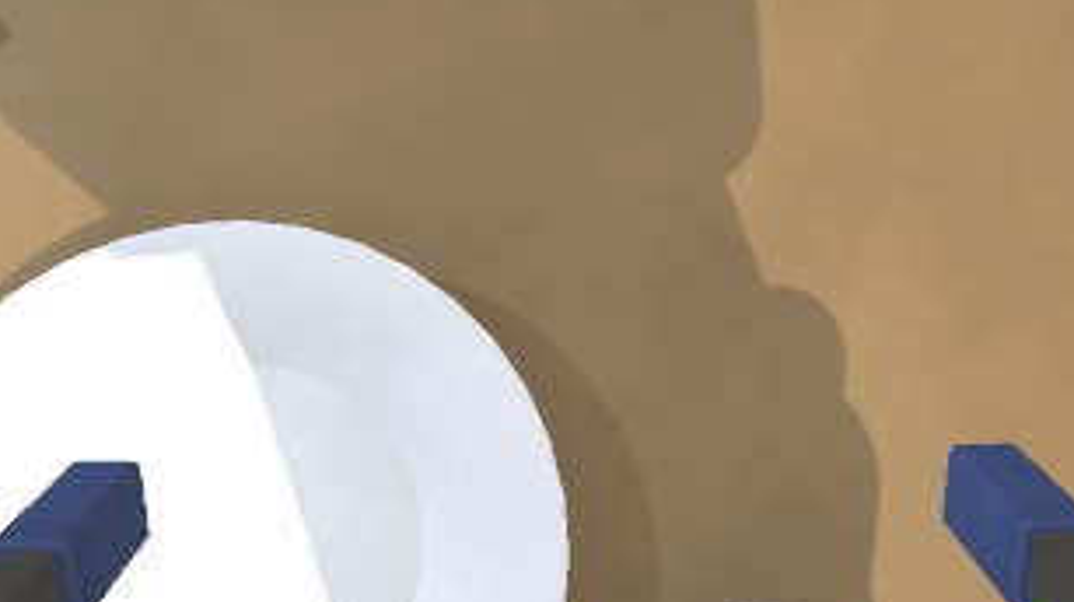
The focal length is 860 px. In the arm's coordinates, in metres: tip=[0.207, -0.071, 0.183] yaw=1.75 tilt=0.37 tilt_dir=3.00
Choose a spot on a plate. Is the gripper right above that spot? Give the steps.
Plate: pixel (278, 554)
Where the gripper would land: (501, 411)
Gap right in the picture ≈ -0.053 m
Gap up in the picture ≈ -0.033 m
Picture right, in the arm's axes = (cos(yaw), sin(yaw)) = (cos(1.75), sin(1.75)) = (-0.178, 0.984)
Picture up, in the arm's axes = (-sin(yaw), cos(yaw)) = (-0.984, -0.178)
Move = gap right × picture right + gap up × picture up = -0.053 × (-0.178, 0.984) + (-0.033) × (-0.984, -0.178) = (0.042, -0.046) m
New position = tip + move = (0.207, -0.071) + (0.042, -0.046) = (0.249, -0.117) m
Length of the move = √(0.042² + (-0.046)²) = 0.062 m
Lined up (within 0.02 m)? 0.062 ≥ 0.02, so no
